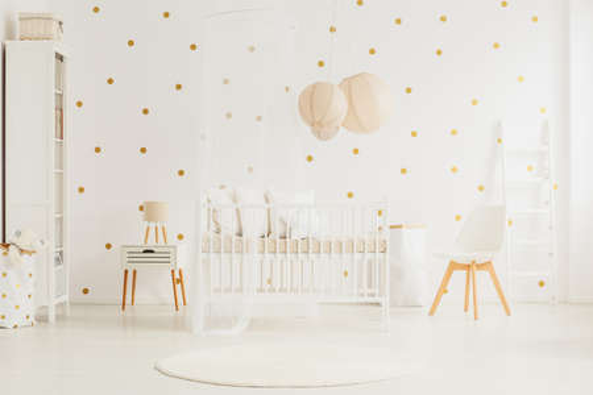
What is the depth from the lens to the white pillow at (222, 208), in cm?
425.0
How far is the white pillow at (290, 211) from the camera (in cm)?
429.3
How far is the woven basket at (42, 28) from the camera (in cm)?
473.4
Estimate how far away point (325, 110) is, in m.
4.164
